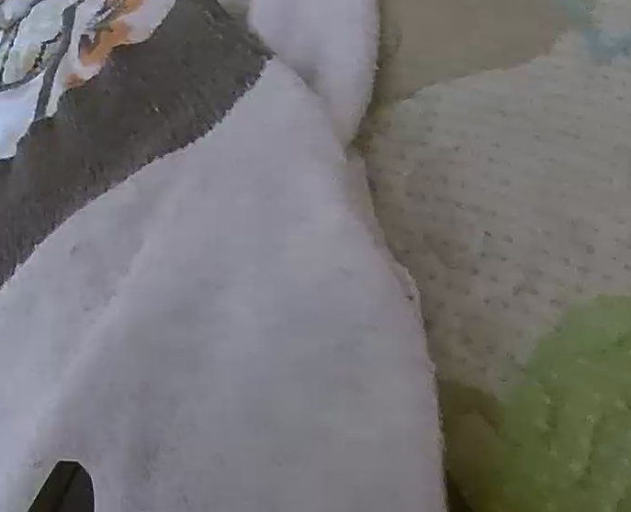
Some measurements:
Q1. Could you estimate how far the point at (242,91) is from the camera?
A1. 17.4 cm

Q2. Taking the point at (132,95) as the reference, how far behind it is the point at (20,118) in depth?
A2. 6.7 cm

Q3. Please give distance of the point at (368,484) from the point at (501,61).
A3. 12.5 cm

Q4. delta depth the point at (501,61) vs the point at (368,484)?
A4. 5.6 cm

